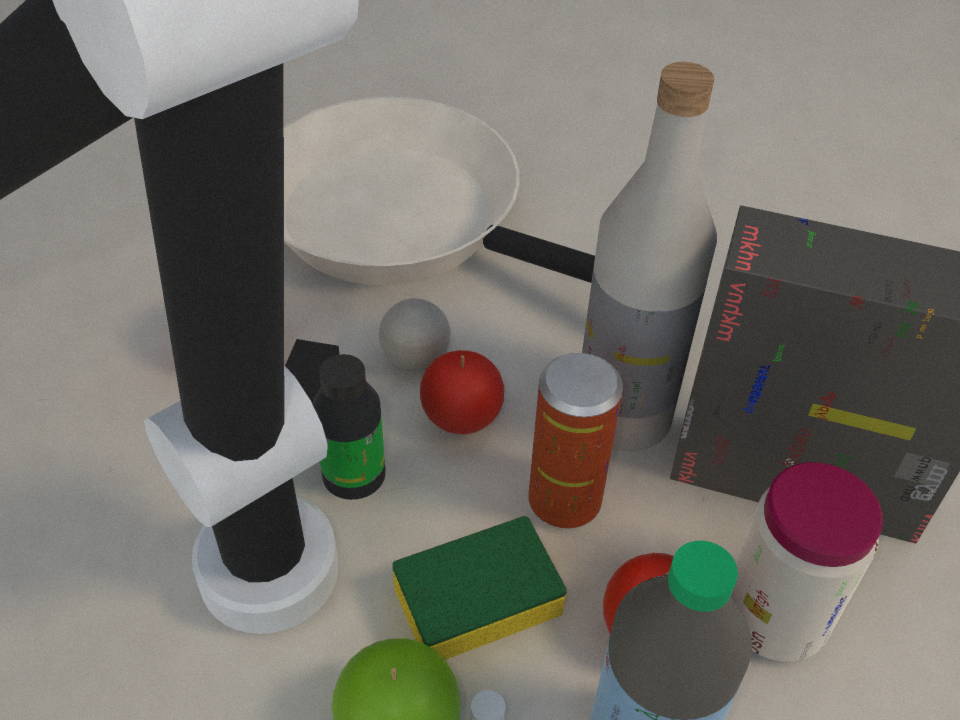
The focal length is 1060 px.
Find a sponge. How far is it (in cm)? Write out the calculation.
Pixel: (479, 588)
Edge pixels: (405, 615), (551, 560)
Apparent span = √((551 - 405)² + (615 - 560)²) = 156 px
Actual span ≈ 10.2 cm
Depth = focal length · actual span / apparent span = 1060 · 10.2 / 156 = 69.3 cm
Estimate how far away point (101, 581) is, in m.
0.715
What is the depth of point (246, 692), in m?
0.664
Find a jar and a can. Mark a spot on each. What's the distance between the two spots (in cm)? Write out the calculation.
Jar: at (805, 558), depth ≈ 59.9 cm
Can: at (573, 438), depth ≈ 66.9 cm
Offset across the image ≈ 14.0 cm
Depth offset = 66.9 - 59.9 = 7.0 cm
Distance = √(offset across the image² + depth offset²) = √(14.0² + 7.0²) = 15.7 cm
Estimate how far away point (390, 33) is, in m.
1.182
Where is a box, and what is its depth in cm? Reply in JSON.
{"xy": [829, 366], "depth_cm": 65.3}
